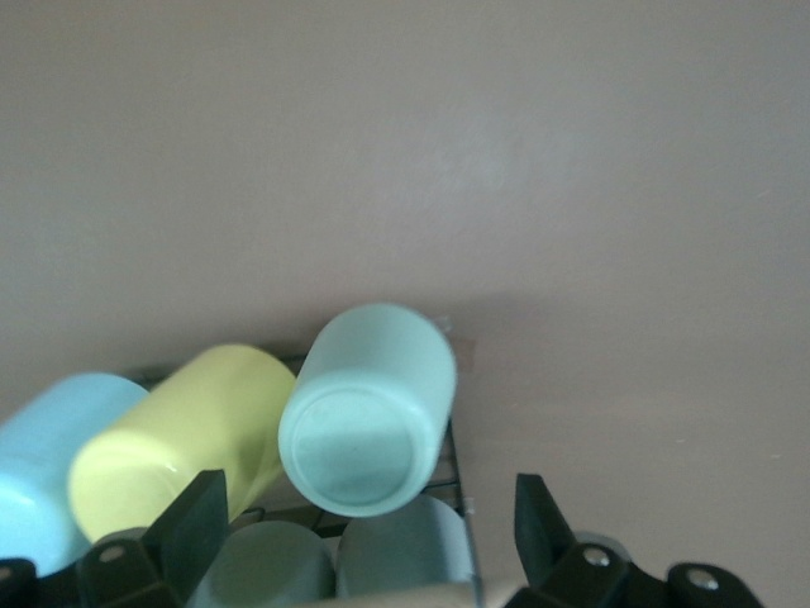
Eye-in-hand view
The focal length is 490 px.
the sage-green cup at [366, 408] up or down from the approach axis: Up
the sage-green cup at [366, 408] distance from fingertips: 2.6 centimeters
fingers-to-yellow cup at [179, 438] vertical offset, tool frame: Up: 0.6 centimeters
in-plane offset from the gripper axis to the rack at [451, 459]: Right: 4.2 centimeters, down: 6.8 centimeters
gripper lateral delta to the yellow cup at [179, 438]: Left: 7.7 centimeters
